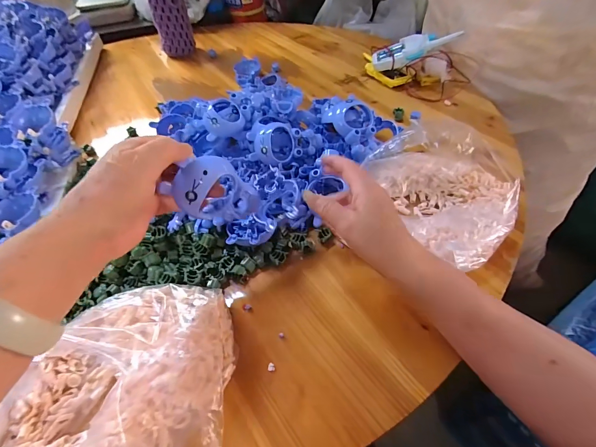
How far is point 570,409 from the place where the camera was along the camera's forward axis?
0.228 m

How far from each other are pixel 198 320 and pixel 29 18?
84.2 cm

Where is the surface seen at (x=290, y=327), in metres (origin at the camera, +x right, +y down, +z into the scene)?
(-0.008, 0.111, 0.332)

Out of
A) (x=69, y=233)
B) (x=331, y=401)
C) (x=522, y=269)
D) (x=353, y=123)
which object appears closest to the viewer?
(x=69, y=233)

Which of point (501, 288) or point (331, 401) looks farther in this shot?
point (501, 288)

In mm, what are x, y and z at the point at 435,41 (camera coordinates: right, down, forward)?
(270, -355, 611)

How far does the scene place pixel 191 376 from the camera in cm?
29.1

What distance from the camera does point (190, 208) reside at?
271 mm

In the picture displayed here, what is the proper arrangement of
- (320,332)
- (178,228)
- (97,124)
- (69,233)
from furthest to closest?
1. (97,124)
2. (178,228)
3. (320,332)
4. (69,233)

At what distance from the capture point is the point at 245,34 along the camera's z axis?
92.9 centimetres

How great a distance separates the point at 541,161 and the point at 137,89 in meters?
0.925

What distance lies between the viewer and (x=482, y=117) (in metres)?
0.562

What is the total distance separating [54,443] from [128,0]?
1244 mm

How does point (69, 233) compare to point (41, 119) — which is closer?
point (69, 233)

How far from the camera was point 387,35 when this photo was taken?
3.132ft

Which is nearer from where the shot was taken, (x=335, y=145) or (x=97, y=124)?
(x=335, y=145)

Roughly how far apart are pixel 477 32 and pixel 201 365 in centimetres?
77.8

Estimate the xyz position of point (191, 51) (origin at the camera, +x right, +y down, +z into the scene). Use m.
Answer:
(-0.292, -0.471, 0.853)

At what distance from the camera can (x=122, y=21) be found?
0.980m

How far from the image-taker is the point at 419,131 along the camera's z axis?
0.398m

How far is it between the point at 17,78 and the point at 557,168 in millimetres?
1080

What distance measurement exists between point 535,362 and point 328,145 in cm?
34.4

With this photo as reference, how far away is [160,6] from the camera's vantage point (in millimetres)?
757
